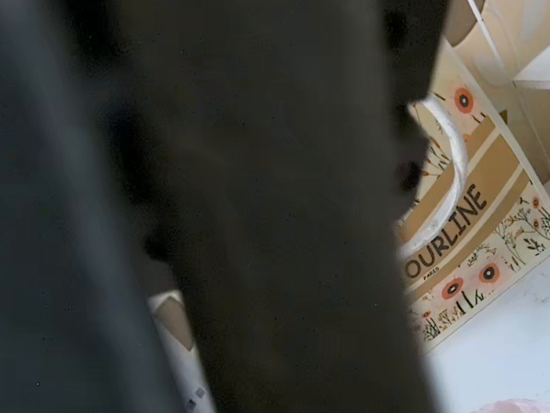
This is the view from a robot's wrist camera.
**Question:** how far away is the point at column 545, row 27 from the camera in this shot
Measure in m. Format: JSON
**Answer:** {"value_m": 0.692}

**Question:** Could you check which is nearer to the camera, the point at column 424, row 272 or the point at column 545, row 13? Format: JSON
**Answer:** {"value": "point at column 424, row 272"}

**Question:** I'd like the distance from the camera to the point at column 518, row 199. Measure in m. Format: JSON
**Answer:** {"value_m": 0.546}

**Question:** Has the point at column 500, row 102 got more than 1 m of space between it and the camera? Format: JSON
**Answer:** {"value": false}

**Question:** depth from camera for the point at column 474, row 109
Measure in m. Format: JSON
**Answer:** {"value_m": 0.532}

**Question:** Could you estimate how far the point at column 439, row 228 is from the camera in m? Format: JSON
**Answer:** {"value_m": 0.503}

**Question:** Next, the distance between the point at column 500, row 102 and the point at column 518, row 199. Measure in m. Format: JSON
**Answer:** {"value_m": 0.225}

